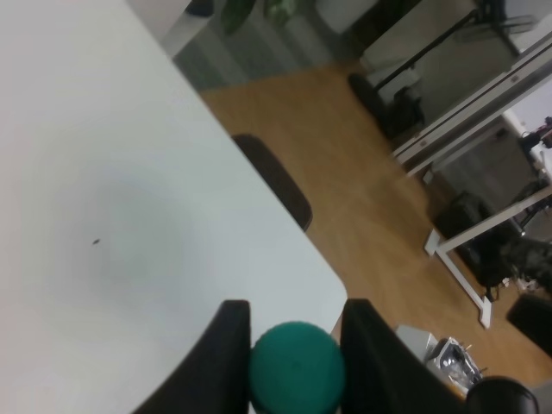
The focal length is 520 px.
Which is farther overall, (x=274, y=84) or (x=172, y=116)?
(x=274, y=84)

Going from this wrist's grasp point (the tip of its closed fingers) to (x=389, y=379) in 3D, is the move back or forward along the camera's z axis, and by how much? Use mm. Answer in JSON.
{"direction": "back", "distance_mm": 38}

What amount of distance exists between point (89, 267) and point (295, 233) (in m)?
0.282

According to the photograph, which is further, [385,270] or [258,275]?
[385,270]

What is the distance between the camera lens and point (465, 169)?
4361mm

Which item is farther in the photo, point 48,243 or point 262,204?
point 262,204

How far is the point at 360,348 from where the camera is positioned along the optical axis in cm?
9.9

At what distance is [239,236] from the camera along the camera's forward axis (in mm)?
533

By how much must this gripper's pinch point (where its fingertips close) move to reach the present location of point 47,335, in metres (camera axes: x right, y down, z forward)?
(-0.149, 0.049, 0.207)

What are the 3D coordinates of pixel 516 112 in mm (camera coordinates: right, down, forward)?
(1756, -725, 3935)

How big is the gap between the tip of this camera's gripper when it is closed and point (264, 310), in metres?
0.386

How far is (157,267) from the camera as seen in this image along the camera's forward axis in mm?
428

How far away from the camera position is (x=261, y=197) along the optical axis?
597 mm

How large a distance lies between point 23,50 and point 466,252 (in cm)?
376.5

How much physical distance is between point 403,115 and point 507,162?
0.891m

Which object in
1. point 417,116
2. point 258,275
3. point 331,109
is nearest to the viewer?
point 258,275

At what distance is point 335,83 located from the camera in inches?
140.13

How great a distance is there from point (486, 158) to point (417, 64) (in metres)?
0.950

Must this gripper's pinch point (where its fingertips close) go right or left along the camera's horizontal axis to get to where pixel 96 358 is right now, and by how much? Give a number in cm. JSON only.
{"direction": "left", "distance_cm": 12.4}

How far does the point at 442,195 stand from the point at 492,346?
121.2 centimetres

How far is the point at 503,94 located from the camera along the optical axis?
3.817 metres

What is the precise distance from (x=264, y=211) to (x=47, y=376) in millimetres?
313

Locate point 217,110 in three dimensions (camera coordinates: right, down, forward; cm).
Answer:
(-28.3, -44.7, 236.4)

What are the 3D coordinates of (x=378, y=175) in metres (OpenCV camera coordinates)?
(0.615, -0.216, 3.296)

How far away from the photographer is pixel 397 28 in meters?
4.430

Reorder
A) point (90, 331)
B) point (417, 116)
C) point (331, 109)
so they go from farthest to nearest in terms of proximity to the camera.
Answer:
point (417, 116) > point (331, 109) > point (90, 331)

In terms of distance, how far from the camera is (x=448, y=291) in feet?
10.244
